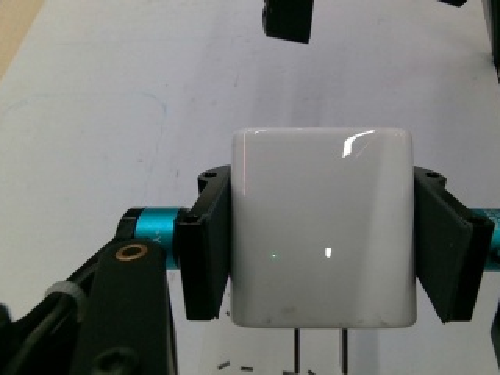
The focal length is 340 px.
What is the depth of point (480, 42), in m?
0.32
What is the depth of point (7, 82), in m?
0.36
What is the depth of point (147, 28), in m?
0.37
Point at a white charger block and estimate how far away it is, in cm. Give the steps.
Location: (322, 178)
Endpoints: (323, 128), (323, 327)
Size in pixels = 327 - 128 = 199 px
Actual size ≈ 5.2 cm
Distance from the camera = focal length · actual size / size in pixels = 340 · 5.2 / 199 = 8.9 cm
